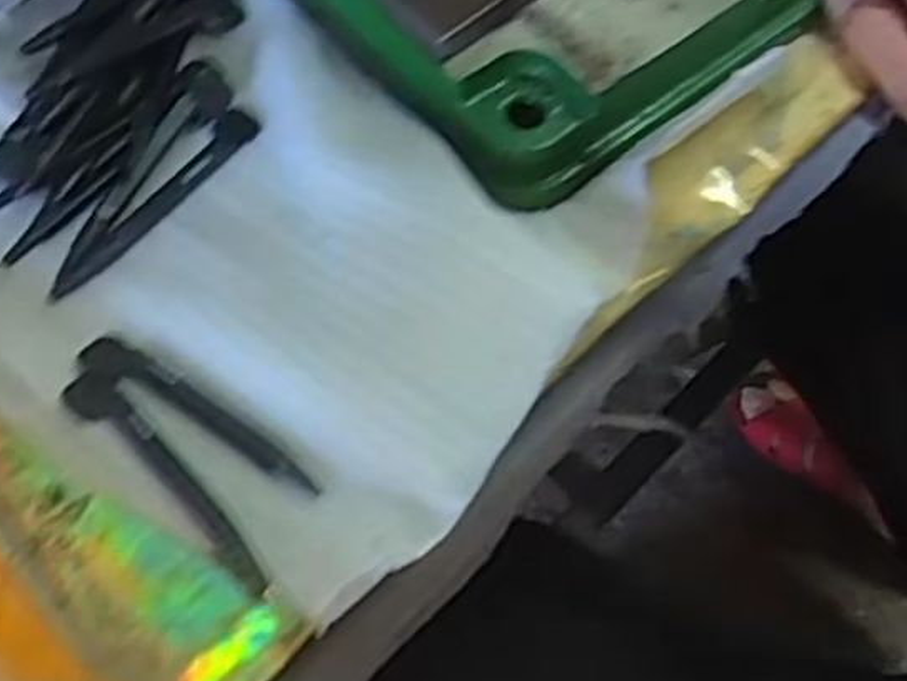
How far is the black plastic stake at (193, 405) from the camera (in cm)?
35.0
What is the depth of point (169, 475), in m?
0.34
